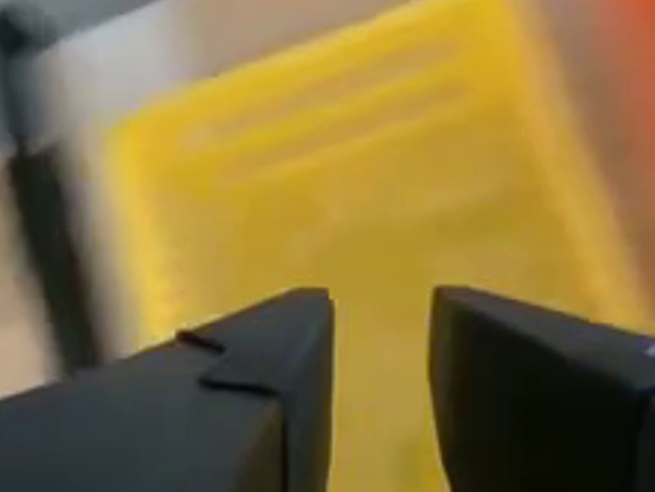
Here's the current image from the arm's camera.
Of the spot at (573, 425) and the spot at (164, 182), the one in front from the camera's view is the spot at (573, 425).
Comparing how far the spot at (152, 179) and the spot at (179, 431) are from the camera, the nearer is the spot at (179, 431).
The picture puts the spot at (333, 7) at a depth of 34.5 cm.
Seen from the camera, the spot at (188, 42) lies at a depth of 35.5 cm.
